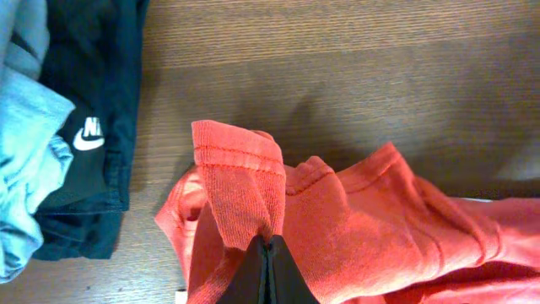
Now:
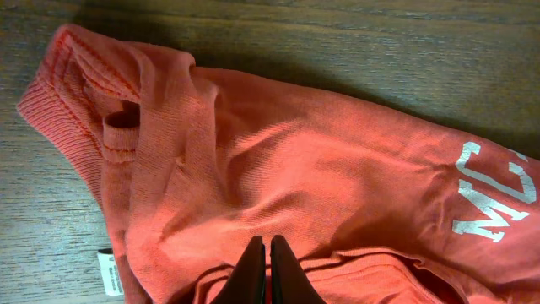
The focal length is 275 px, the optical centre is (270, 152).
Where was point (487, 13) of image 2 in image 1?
[346, 155]
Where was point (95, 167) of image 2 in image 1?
[181, 242]
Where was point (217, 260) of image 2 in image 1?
hidden
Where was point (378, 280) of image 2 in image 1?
out of view
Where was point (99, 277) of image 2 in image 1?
out of view
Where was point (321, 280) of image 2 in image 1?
out of view
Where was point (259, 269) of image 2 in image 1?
on the gripper
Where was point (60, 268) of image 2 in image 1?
out of view
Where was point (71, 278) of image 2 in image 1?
out of view
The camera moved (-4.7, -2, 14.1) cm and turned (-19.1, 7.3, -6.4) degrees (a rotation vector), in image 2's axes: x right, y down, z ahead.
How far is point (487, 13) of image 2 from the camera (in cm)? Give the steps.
In image 1: (346, 155)
Lens distortion: small
With the camera's turn undone = (346, 155) rotated by (19.1, -7.3, 6.4) degrees = (316, 68)
Disparity in x = 316 - 487 = -171 px
Pixels from centre = 316 - 270 = 46 px
Depth = (focal length * move right - pixels from centre * move ahead) / disparity = (275 * (-4.7) - 46 * 14.1) / (-171) = (-1292.5 - 648.6) / (-171) = -1941.1 / (-171) = 11.4 cm
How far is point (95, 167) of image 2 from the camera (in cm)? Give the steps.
In image 1: (181, 242)
Lens distortion: small
With the camera's turn undone = (181, 242) rotated by (19.1, -7.3, 6.4) degrees = (141, 137)
Disparity in x = 141 - 95 = 46 px
Pixels from centre = 141 - 270 = -129 px
Depth = (focal length * move right - pixels from centre * move ahead) / disparity = (275 * (-4.7) - (-129) * 14.1) / 46 = (-1292.5 - (-1818.9)) / 46 = 526.4 / 46 = 11.4 cm
